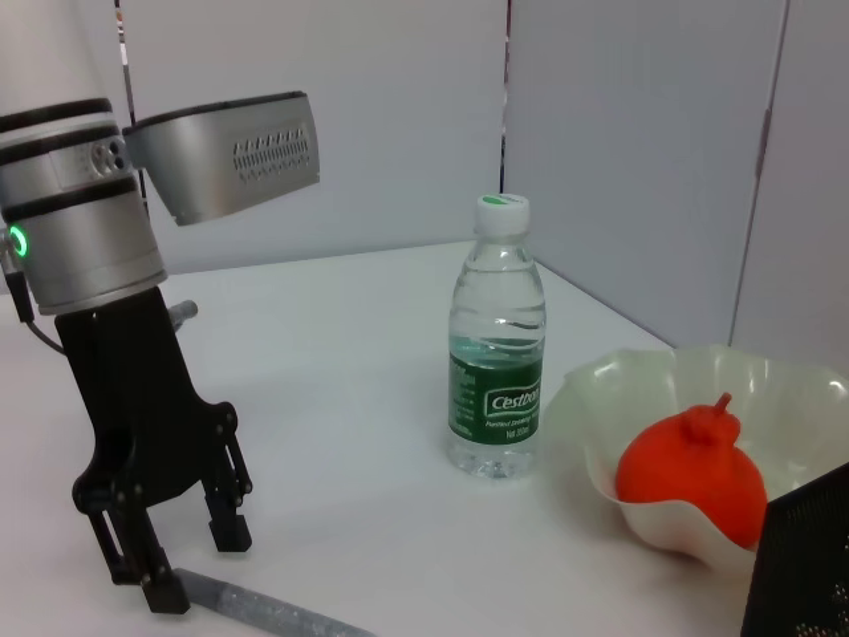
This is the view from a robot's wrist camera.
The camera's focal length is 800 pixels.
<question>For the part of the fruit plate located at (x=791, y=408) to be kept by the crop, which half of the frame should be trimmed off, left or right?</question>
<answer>left</answer>
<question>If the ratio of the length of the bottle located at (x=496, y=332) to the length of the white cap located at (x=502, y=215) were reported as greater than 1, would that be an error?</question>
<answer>no</answer>
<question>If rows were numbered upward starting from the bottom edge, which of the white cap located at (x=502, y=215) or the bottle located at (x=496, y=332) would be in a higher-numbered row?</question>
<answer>the white cap</answer>
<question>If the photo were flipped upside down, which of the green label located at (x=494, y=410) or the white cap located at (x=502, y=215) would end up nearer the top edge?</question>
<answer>the green label</answer>
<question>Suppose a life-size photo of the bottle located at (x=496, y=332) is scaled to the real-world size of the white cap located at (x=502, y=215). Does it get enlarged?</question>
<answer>no</answer>
